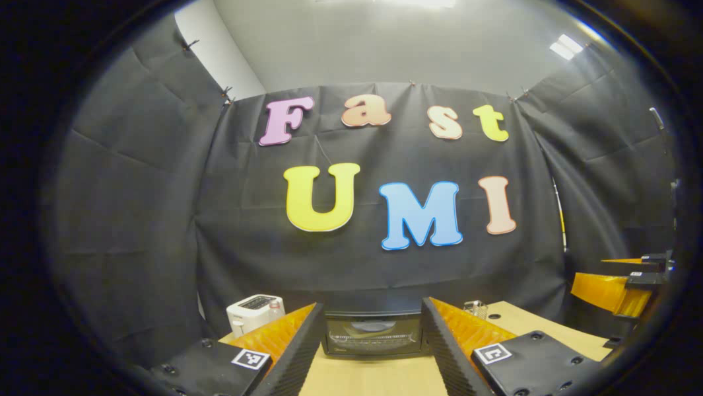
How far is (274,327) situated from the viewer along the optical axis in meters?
0.097

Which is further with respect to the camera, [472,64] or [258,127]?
[472,64]

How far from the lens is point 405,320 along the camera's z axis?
477 mm

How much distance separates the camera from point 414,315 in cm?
47.6

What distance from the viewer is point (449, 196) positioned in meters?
0.908

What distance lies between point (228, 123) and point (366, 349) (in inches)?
58.84

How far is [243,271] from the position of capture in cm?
86.9

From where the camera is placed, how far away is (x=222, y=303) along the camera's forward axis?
81.2 centimetres

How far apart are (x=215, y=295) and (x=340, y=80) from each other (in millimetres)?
2956

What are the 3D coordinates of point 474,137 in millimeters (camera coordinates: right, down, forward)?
(680, -401, 999)

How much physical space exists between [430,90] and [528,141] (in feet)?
2.350

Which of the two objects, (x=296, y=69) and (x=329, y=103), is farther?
(x=296, y=69)

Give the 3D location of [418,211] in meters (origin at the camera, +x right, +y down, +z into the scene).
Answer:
(0.299, 0.068, 0.901)

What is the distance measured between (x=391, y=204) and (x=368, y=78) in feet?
7.834

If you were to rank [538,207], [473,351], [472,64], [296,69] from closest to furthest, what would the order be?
[473,351]
[538,207]
[472,64]
[296,69]

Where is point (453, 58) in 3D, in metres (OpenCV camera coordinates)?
(1.210, -2.005, 1.842)

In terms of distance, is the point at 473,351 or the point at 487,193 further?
the point at 487,193

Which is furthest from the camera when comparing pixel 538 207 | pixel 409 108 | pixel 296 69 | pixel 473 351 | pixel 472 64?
pixel 296 69

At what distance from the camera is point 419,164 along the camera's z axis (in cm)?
97.6

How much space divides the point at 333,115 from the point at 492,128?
959 millimetres

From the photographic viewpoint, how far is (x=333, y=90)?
117.9 centimetres

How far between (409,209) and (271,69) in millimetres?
2802

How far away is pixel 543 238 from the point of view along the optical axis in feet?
2.378
